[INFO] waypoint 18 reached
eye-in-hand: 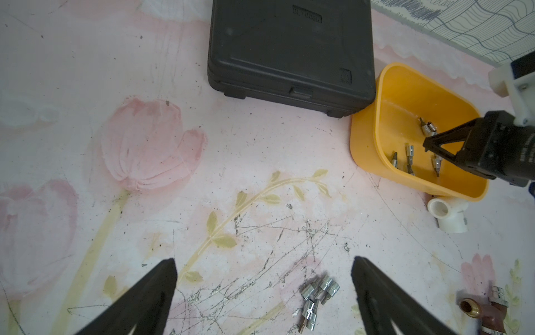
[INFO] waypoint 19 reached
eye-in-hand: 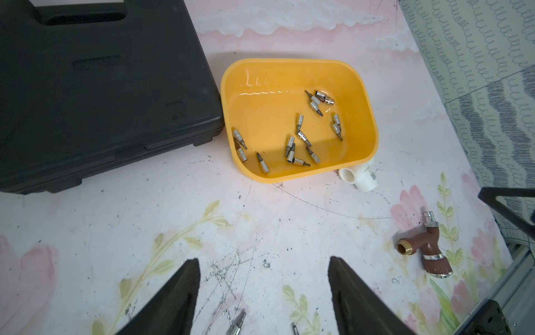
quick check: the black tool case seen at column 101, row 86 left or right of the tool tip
Left, no doubt.

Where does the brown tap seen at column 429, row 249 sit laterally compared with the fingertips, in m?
0.309 metres to the right, roughly.

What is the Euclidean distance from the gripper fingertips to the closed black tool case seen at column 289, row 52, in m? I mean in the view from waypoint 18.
Approximately 0.221 metres.

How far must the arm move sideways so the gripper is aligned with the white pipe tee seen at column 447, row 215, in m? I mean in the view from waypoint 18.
It comes to 0.311 metres to the right.

